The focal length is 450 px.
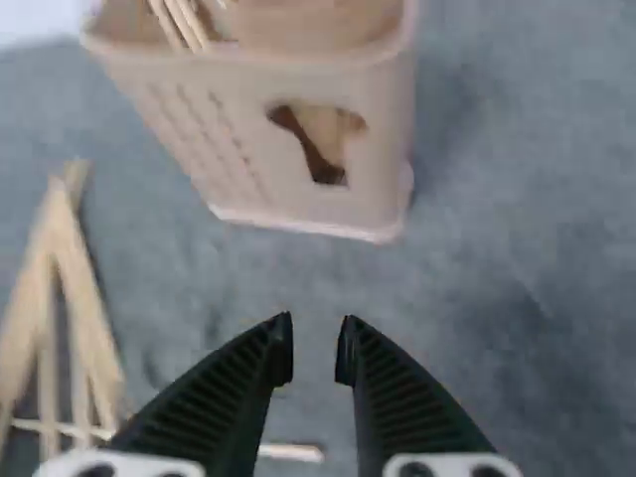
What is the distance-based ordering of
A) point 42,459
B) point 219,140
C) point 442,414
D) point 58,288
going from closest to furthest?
1. point 442,414
2. point 219,140
3. point 42,459
4. point 58,288

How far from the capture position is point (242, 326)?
28.3 cm

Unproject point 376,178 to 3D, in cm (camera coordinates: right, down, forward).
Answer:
(2.6, -3.3, 24.0)

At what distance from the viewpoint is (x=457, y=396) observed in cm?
24.8

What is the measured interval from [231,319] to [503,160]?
20.8cm

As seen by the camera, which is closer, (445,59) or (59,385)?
(59,385)

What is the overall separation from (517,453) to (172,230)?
0.256 m

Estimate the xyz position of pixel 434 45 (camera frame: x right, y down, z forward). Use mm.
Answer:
(84, -153, 355)

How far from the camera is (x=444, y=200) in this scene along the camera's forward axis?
297mm

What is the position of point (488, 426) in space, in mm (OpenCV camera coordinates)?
(85, 100, 239)

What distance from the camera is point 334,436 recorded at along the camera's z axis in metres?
0.249

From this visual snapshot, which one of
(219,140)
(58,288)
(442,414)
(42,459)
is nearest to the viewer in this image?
(442,414)

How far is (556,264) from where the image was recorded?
268 millimetres

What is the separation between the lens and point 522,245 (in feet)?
0.905

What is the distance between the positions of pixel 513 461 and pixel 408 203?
16.0 centimetres

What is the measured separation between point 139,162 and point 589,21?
1.189 feet

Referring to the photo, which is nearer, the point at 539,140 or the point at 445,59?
the point at 539,140

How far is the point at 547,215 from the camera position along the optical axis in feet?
0.923

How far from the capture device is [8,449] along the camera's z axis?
0.274 meters

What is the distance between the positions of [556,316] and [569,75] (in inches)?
7.07

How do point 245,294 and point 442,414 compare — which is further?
point 245,294

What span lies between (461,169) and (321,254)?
4.39 inches

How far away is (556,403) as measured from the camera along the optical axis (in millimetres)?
238
